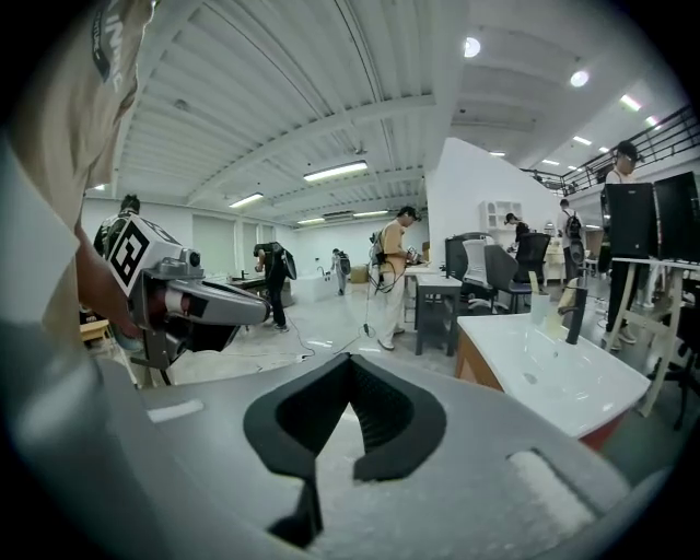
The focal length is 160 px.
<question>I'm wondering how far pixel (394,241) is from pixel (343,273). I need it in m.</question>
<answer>Best guess: 2.437 metres.</answer>
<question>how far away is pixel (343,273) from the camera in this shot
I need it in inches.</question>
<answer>Maybe 159.0 inches.</answer>
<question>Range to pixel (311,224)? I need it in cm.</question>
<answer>About 479.4 centimetres.</answer>
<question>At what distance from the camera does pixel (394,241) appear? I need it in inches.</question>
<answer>Estimated at 67.1 inches.</answer>
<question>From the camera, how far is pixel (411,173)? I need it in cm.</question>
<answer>Approximately 289.5 centimetres.</answer>
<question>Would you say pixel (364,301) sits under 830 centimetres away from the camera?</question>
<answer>Yep.</answer>
